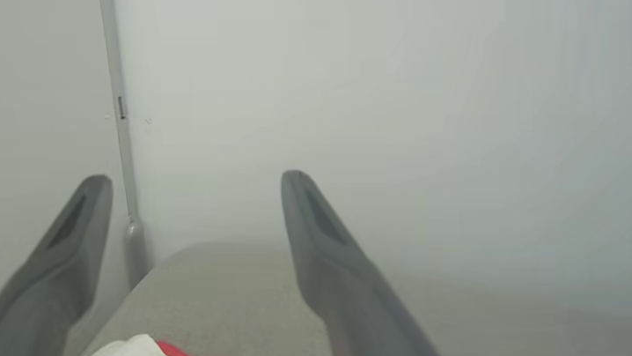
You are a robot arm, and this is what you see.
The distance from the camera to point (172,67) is 24.1 inches.
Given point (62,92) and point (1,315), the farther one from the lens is point (62,92).
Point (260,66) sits 23.2 inches from the camera.
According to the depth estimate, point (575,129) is 22.0 inches from the camera.
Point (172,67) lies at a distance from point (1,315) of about 23.8 inches.
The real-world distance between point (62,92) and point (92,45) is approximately 3.6 inches.
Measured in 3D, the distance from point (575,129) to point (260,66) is 14.9 inches.
